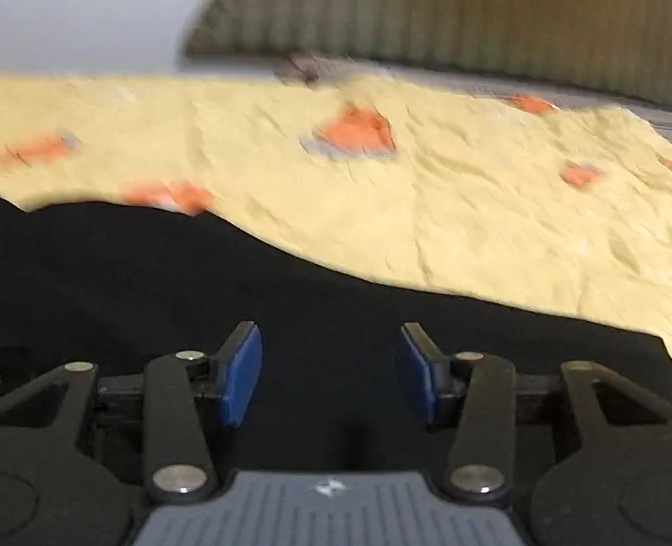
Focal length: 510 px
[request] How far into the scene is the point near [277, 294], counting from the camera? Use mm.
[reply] 273 mm
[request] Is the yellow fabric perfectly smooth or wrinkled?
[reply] The yellow fabric is wrinkled.
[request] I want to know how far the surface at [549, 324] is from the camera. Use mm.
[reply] 264 mm
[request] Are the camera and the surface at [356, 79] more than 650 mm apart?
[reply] yes
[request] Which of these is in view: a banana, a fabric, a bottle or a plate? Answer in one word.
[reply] Fabric
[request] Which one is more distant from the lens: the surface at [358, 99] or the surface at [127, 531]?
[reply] the surface at [358, 99]
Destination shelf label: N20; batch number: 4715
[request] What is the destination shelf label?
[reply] The destination shelf label is N20.
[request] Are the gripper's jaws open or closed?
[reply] The gripper's jaws are open.
